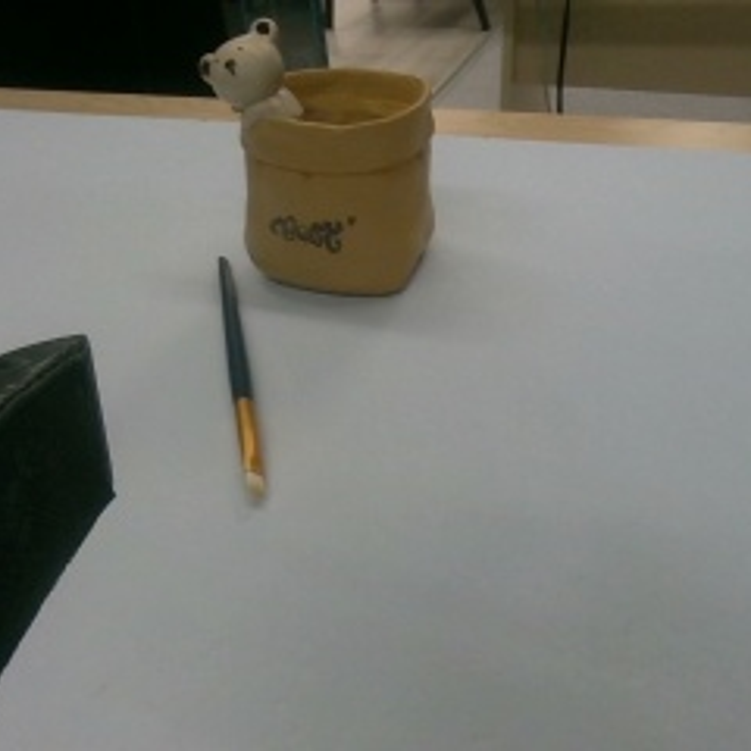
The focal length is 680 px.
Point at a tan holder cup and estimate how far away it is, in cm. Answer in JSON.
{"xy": [342, 214], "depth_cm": 26.8}
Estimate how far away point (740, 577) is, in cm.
17.7
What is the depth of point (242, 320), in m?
0.289
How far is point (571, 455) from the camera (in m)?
0.215
